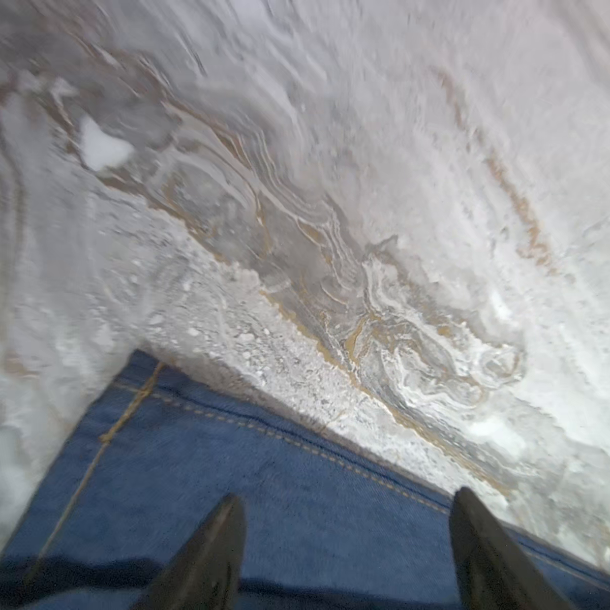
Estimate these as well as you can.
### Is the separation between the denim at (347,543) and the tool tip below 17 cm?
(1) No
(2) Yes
(2) Yes

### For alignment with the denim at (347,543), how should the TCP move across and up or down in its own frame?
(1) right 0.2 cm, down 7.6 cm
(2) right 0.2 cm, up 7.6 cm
(1) right 0.2 cm, down 7.6 cm

